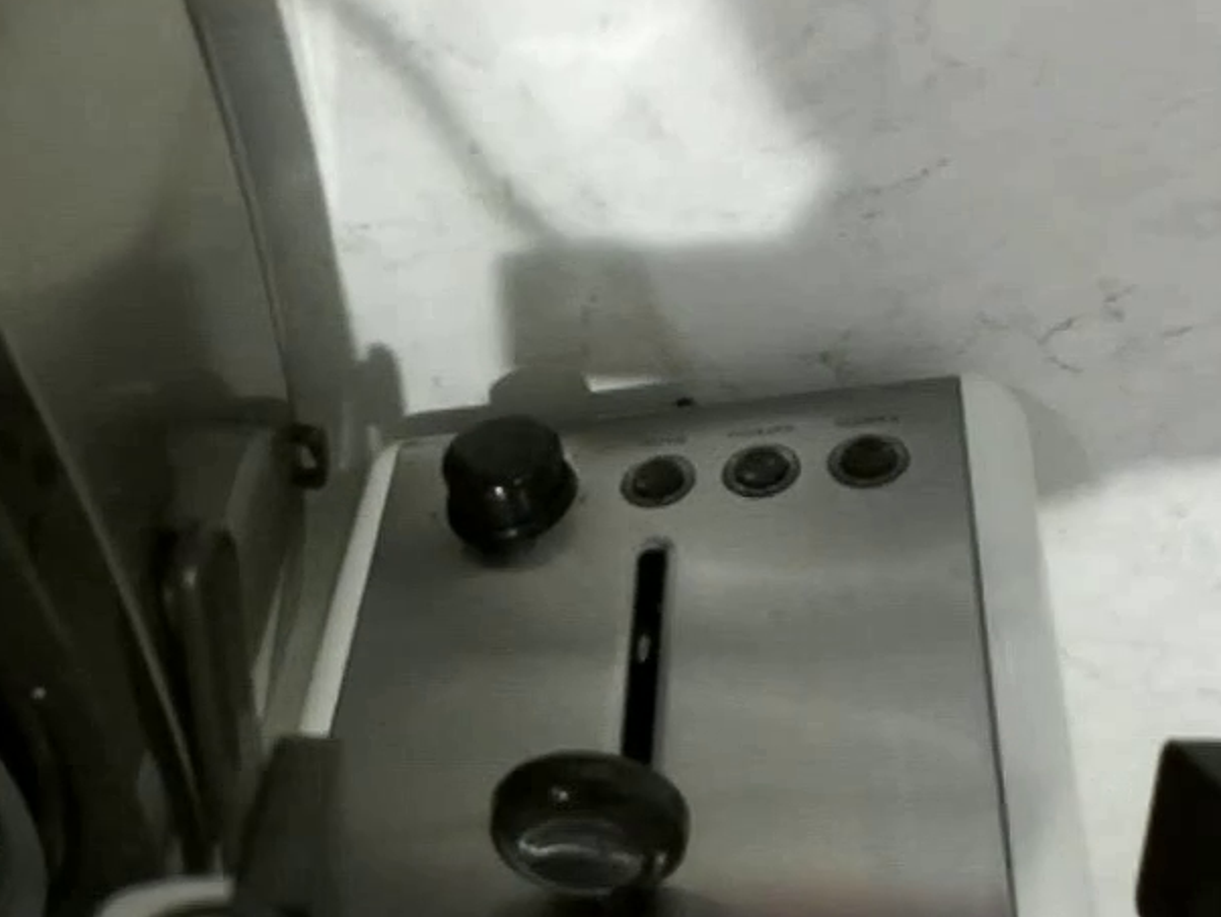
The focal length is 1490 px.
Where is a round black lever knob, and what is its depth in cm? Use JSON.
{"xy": [508, 475], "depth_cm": 32.2}
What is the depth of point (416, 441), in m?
0.36
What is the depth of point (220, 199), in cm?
27.7
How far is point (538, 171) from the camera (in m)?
0.33
